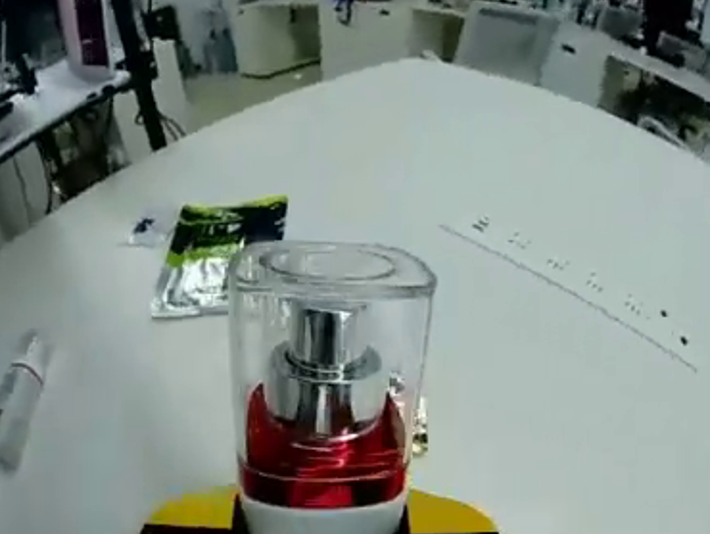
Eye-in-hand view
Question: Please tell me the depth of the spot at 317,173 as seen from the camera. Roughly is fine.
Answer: 0.48 meters

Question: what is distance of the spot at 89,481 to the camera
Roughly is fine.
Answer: 0.20 meters

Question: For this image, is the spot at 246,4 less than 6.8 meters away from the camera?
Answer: yes

